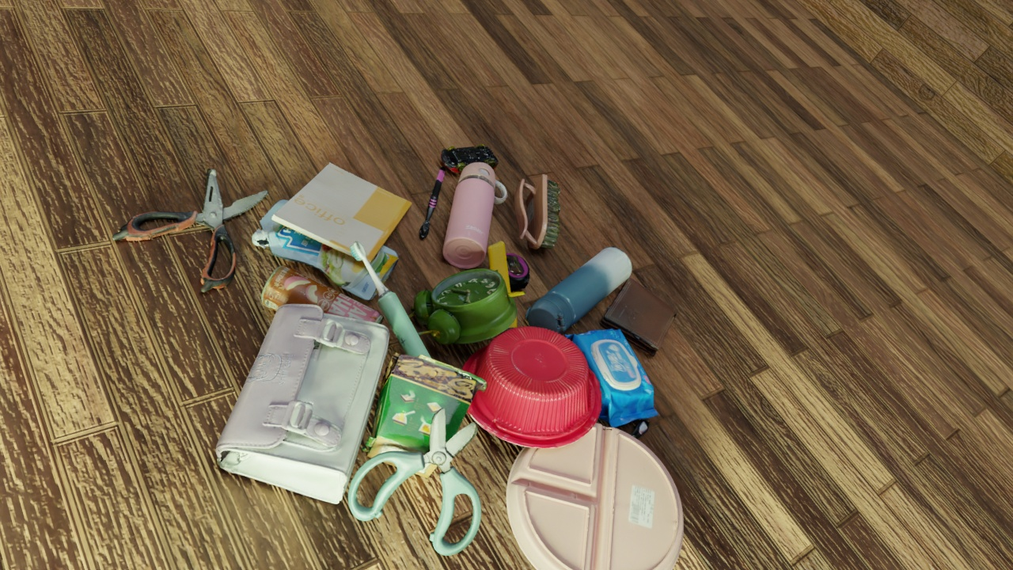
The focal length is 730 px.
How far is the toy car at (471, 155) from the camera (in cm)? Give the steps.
Opposite edges: (441, 163), (494, 153)
True size across the line of sight ~ 9.3 cm
Apparent size = sqrt((494 - 441)**2 + (163 - 153)**2) = 54 px
Depth = focal length * true size / apparent size = 730 * 9.3 / 54 = 125.7 cm
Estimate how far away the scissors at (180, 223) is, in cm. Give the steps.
Opposite edges: (131, 218), (232, 279)
True size across the line of sight ~ 15.8 cm
Apparent size = sqrt((232 - 131)**2 + (279 - 218)**2) = 118 px
Depth = focal length * true size / apparent size = 730 * 15.8 / 118 = 97.7 cm
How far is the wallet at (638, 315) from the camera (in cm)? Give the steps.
Opposite edges: (613, 299), (667, 331)
True size across the line of sight ~ 10.0 cm
Apparent size = sqrt((667 - 613)**2 + (331 - 299)**2) = 63 px
Depth = focal length * true size / apparent size = 730 * 10.0 / 63 = 115.9 cm
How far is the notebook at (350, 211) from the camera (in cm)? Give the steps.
Opposite edges: (298, 191), (389, 236)
True size across the line of sight ~ 14.8 cm
Apparent size = sqrt((389 - 298)**2 + (236 - 191)**2) = 102 px
Depth = focal length * true size / apparent size = 730 * 14.8 / 102 = 105.9 cm
